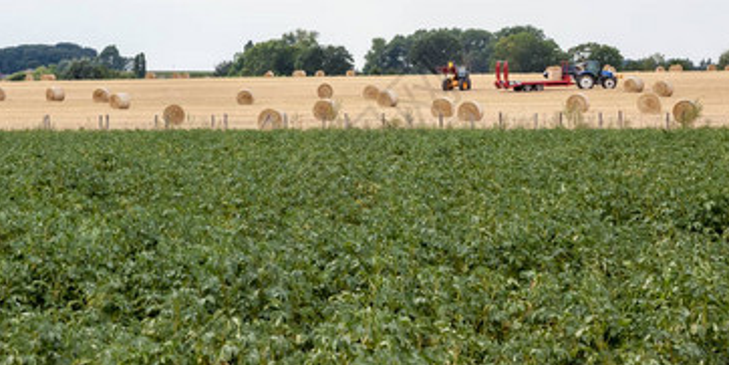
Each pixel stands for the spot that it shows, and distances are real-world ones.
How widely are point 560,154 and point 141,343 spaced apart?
16931 millimetres

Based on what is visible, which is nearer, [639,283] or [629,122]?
[639,283]

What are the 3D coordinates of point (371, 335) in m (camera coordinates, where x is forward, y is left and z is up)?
(8.55, -0.06, -1.26)

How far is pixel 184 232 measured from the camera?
531 inches

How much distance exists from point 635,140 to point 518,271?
16.1 m

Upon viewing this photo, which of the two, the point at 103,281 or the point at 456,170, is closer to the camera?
the point at 103,281

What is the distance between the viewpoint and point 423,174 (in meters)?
20.3

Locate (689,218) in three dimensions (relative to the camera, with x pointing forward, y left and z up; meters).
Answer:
(15.76, -4.93, -0.55)

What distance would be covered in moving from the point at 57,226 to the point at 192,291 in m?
3.87

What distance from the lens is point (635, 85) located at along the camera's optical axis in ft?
177

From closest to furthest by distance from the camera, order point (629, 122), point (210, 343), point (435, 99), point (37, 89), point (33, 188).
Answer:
1. point (210, 343)
2. point (33, 188)
3. point (629, 122)
4. point (435, 99)
5. point (37, 89)

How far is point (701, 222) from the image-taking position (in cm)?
1594

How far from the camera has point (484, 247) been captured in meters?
12.8

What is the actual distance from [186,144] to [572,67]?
113 feet

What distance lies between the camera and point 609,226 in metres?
14.3

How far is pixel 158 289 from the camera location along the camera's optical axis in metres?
11.2

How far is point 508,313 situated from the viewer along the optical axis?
9.97 metres

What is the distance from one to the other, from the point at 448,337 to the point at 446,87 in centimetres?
4699

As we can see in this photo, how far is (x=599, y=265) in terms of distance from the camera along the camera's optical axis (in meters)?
12.4

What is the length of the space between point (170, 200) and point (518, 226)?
22.1 ft

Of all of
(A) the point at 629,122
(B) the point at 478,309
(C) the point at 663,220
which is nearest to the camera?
(B) the point at 478,309

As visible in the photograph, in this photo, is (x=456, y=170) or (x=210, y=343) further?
(x=456, y=170)

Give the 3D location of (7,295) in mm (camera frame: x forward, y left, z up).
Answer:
(10884, 3787, -1195)
